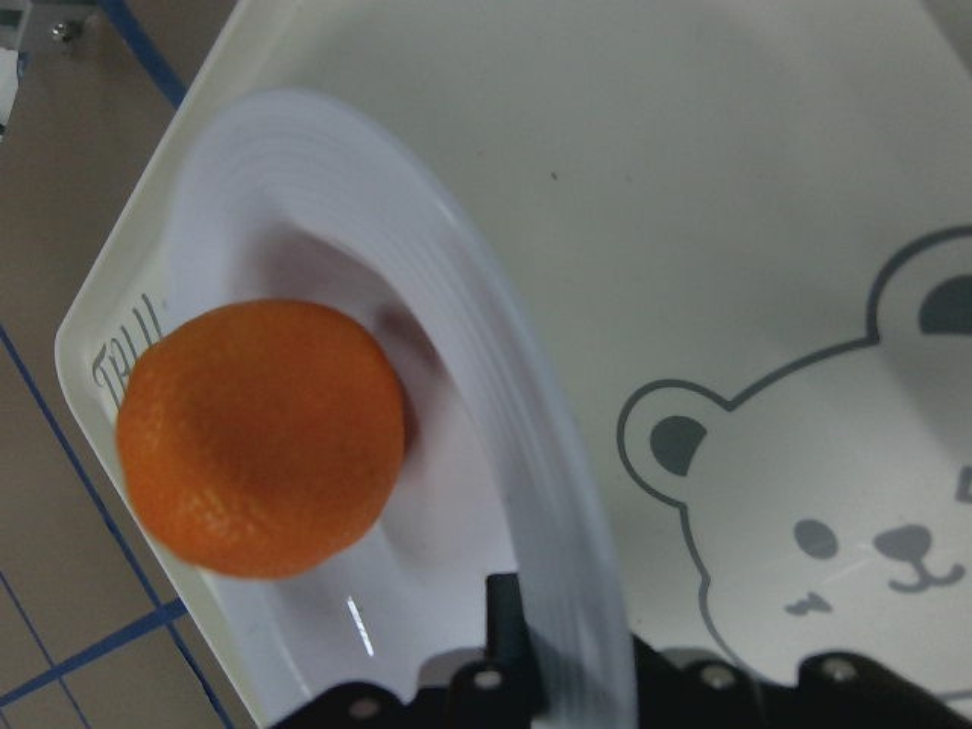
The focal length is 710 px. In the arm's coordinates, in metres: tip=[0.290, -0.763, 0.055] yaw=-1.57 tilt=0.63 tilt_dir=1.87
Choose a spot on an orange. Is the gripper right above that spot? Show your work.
Orange: at (261, 432)
Going straight down, the gripper lands at: (618, 539)
Error right in the image ≈ -0.039 m
Error up in the image ≈ 0.051 m
Image right, in the arm's axes = (cos(yaw), sin(yaw)) = (cos(-1.57), sin(-1.57)) = (0.001, -1.000)
Image up, in the arm's axes = (-sin(yaw), cos(yaw)) = (1.000, 0.001)
Move = error right × image right + error up × image up = -0.039 × (0.001, -1.000) + 0.051 × (1.000, 0.001) = (0.051, 0.039) m
Target = tip + move = (0.290, -0.763) + (0.051, 0.039) = (0.341, -0.724) m
Length of the move = √(0.051² + 0.039²) = 0.064 m
Lined up (within 0.02 m)? 0.064 ≥ 0.02, so no
